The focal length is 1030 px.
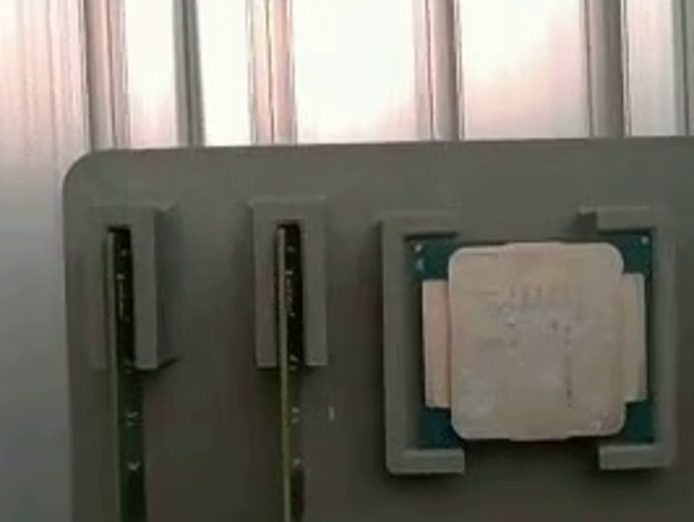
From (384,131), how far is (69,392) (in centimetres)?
9.7

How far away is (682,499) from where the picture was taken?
24.4 centimetres

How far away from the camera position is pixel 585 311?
23.0cm

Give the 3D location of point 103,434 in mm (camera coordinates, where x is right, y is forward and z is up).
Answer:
(-58, 237, -41)

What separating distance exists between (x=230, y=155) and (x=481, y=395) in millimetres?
79

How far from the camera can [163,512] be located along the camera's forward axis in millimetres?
236

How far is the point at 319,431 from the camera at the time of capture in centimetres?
23.8

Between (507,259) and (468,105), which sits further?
(468,105)

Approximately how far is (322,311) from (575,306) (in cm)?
5.7

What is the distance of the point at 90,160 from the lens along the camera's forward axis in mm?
239

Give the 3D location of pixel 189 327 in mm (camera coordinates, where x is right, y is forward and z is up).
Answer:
(-37, 238, -16)

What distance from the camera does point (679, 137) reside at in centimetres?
24.9

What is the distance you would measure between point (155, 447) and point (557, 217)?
0.353 ft

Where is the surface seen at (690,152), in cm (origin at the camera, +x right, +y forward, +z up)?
(7.9, 24.9, 2.5)

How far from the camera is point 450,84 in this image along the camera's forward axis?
0.252m

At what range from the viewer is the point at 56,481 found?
23.9 cm

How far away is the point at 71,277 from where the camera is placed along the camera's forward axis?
9.38 inches

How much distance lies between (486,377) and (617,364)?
0.029 meters

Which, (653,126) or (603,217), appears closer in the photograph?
(603,217)
